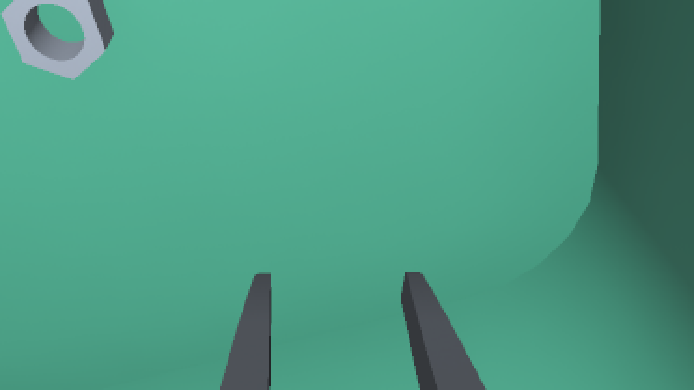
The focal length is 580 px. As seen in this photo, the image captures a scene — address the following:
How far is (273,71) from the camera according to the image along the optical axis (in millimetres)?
147

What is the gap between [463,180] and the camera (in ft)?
0.573

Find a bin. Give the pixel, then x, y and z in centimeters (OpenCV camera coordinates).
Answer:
(243,114), at (-2.8, -2.1, 15.3)

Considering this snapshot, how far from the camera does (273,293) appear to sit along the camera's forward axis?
195 millimetres

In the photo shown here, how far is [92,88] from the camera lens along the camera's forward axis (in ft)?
0.470

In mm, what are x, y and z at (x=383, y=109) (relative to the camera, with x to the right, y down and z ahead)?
(9, -23, 157)

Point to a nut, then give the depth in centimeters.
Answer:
(41, 40), 12.9 centimeters

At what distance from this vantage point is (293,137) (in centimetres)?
15.9

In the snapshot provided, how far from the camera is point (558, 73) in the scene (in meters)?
0.157

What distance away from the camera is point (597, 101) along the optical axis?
16.4cm

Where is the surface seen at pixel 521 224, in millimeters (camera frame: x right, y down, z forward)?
(54, 10, 188)

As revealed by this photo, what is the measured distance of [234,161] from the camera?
6.35 inches
